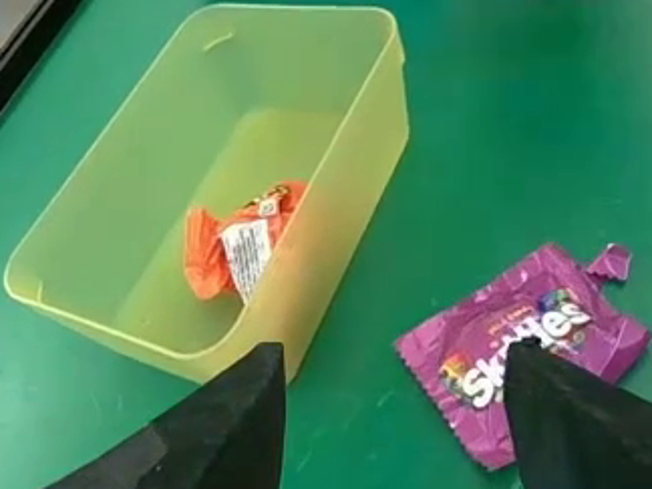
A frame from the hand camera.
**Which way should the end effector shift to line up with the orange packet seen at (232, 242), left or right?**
left

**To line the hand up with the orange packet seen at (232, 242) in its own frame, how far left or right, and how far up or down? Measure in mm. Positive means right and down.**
(-58, 38)

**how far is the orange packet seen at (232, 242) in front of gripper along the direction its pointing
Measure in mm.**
179

